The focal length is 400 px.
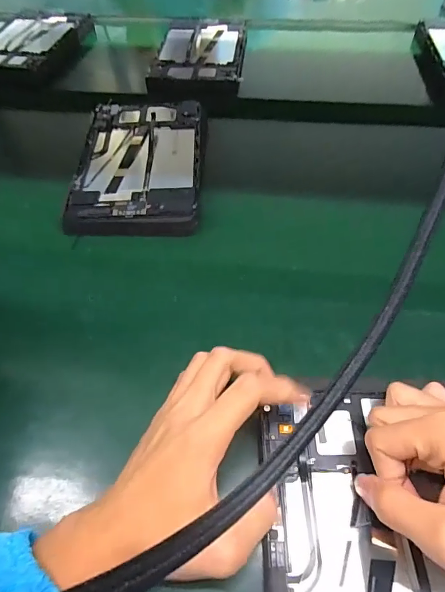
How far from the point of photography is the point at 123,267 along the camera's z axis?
426 mm

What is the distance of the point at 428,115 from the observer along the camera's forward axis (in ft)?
2.14

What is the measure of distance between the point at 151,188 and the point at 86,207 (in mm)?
77

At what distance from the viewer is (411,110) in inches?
25.93

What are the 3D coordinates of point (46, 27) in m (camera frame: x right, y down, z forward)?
(-0.333, -0.509, 0.749)

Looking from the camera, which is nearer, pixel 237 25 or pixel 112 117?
pixel 112 117

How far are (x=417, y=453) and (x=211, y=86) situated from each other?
61.9cm

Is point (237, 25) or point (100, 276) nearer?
point (100, 276)

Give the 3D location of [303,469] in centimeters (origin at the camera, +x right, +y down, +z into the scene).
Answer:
(5.6, 12.1, 27.5)

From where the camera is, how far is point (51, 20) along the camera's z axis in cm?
76.1

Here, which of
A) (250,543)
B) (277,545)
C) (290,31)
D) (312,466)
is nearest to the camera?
(250,543)

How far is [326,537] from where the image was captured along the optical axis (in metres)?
0.25

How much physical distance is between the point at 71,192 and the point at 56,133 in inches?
8.63

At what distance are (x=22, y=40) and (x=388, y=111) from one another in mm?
661

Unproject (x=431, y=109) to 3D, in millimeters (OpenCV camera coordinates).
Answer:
(342, -306, 648)

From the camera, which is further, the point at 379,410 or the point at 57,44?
the point at 57,44

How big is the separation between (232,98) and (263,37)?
0.782ft

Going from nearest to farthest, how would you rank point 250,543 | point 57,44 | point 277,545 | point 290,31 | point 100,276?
point 250,543 < point 277,545 < point 100,276 < point 57,44 < point 290,31

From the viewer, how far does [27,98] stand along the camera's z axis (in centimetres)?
65.1

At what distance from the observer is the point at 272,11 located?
88.3 cm

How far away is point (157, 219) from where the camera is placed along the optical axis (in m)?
0.44

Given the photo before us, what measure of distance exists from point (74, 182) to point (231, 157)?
0.25m

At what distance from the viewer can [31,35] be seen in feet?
2.39
